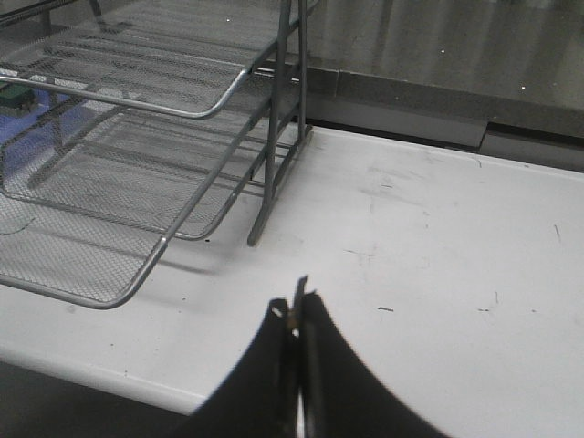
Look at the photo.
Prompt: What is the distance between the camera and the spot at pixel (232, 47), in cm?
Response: Around 51.4 centimeters

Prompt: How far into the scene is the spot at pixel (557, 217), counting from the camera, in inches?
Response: Around 22.7 inches

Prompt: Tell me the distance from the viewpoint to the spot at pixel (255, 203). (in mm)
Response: Around 551 millimeters

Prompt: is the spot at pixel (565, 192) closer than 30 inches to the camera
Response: Yes

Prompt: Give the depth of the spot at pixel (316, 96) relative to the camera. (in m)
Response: Around 0.691 meters

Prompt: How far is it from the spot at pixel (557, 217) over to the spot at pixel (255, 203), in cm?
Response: Around 38.3 centimeters

